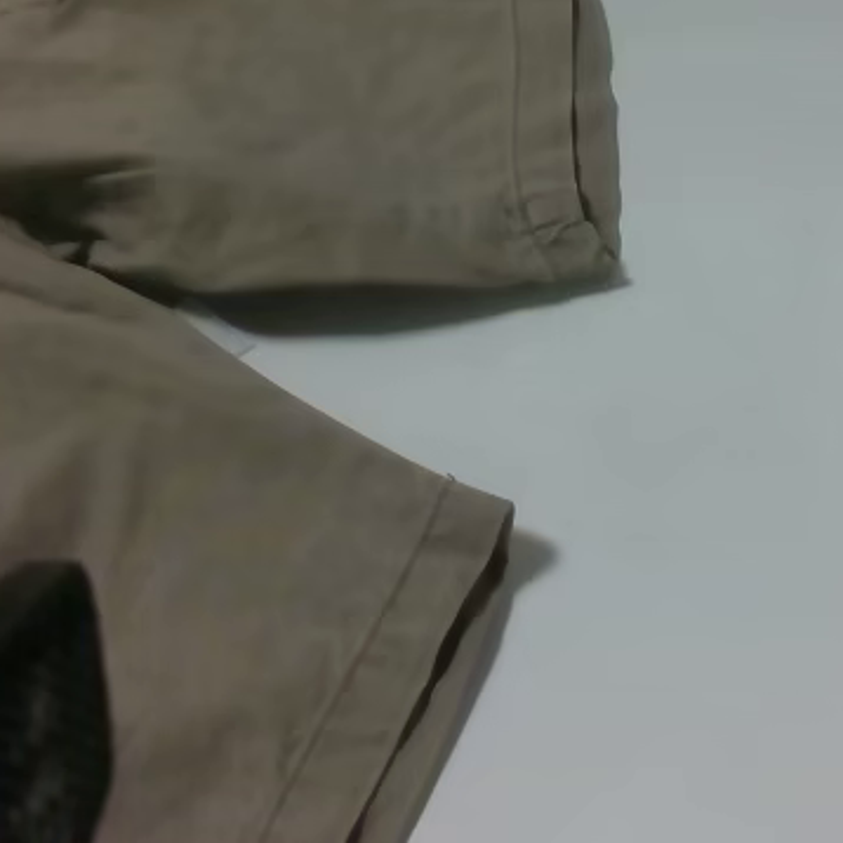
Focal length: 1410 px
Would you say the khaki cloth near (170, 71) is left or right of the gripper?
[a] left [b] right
[a] left
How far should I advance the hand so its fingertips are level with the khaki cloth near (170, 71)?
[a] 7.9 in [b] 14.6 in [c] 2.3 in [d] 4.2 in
[b] 14.6 in
